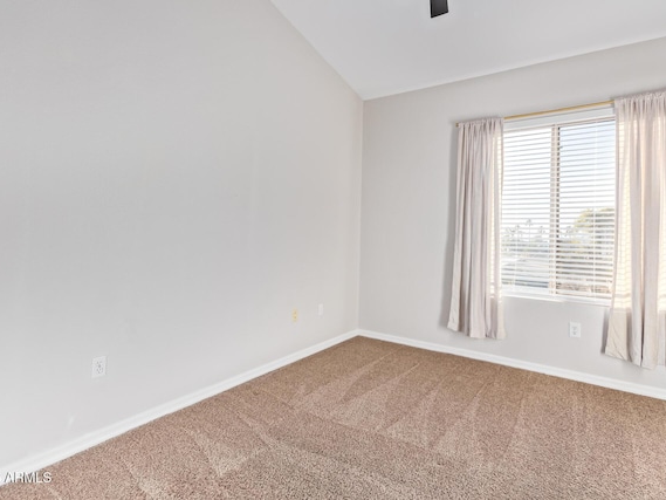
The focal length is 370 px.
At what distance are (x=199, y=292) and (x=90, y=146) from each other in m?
1.10

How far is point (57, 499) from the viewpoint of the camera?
1634mm

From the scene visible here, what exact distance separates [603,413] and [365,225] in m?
2.75

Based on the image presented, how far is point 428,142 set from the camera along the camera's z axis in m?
3.87

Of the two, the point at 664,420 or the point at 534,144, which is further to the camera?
the point at 534,144

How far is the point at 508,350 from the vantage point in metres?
3.41

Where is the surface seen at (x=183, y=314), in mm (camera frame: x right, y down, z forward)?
(-1011, 435, 2535)

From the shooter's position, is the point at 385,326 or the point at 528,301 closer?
the point at 528,301

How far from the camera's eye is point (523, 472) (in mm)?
1818

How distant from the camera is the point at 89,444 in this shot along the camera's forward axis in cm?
205

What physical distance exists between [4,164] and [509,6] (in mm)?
3333

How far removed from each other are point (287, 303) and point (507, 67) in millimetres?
2974

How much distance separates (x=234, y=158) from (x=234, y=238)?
0.61 metres

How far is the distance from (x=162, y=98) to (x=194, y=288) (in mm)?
1248

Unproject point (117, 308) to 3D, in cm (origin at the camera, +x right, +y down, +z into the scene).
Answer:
(-125, 34, 218)

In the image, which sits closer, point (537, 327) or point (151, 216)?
point (151, 216)

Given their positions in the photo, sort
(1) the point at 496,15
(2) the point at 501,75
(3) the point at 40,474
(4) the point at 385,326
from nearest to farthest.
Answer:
(3) the point at 40,474
(1) the point at 496,15
(2) the point at 501,75
(4) the point at 385,326

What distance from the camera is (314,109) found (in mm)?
3657

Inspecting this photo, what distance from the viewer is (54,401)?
1937 mm

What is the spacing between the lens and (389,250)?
416 centimetres

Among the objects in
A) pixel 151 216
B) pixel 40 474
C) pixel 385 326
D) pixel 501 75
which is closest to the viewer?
pixel 40 474

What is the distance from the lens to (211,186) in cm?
269

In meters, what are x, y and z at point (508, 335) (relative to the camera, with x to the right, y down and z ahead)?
(1.64, 0.79, 3.40)
